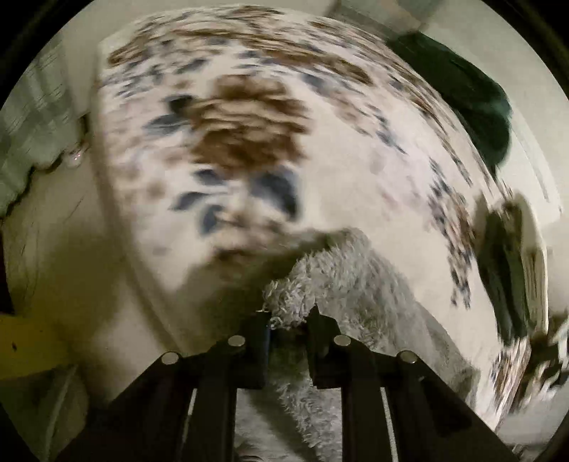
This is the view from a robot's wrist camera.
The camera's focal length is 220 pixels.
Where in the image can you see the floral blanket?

x=231, y=142

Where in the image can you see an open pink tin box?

I don't see the open pink tin box anywhere in the frame.

